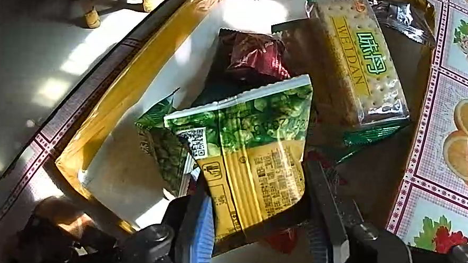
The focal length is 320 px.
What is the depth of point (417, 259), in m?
0.07
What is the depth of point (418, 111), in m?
0.21
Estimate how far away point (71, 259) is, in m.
0.06
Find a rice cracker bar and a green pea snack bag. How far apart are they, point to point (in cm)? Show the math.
Rice cracker bar: pixel (352, 38), depth ~ 21.2 cm
Green pea snack bag: pixel (246, 140), depth ~ 10.4 cm
Gap in the image plane ~ 8.3 cm
Depth gap = 21.2 - 10.4 = 10.8 cm
Total distance = sqrt(gap in the image plane**2 + depth gap**2) = sqrt(8.3**2 + 10.8**2) = 13.6 cm
